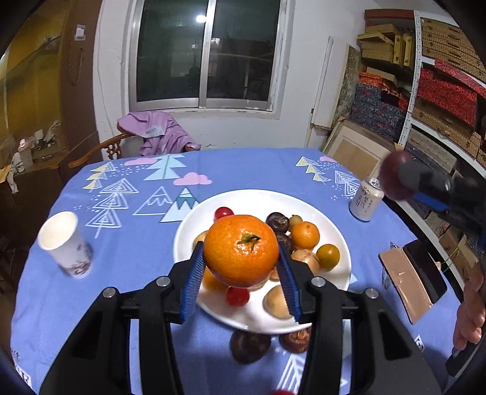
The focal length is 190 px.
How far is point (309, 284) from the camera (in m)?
0.074
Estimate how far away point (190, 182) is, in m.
0.414
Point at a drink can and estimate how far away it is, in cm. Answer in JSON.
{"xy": [370, 194], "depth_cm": 32.9}
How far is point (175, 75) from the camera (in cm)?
107.9
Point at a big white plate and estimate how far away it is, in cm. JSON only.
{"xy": [250, 317], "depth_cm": 18.5}
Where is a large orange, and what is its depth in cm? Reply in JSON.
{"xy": [240, 244], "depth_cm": 9.6}
